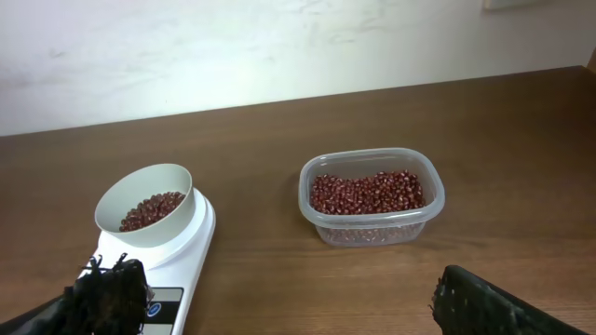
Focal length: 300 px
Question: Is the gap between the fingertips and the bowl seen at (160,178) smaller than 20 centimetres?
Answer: no

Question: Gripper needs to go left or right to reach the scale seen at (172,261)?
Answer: left

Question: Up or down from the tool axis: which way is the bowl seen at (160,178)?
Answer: down

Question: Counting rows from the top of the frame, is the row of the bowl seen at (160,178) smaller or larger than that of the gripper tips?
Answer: smaller

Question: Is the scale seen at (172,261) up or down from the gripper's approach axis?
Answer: down

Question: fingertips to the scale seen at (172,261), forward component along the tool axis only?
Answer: 0.213 metres

